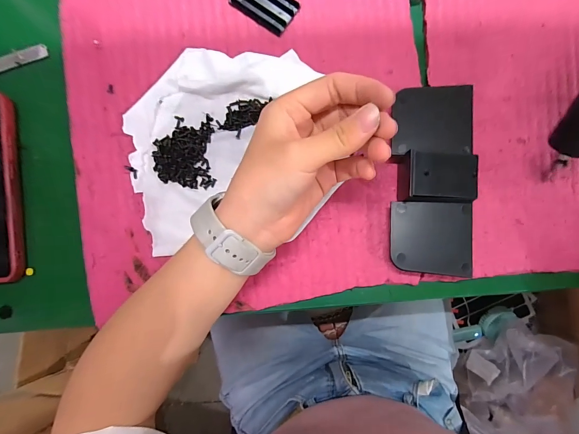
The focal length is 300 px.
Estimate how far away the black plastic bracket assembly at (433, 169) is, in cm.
26.0
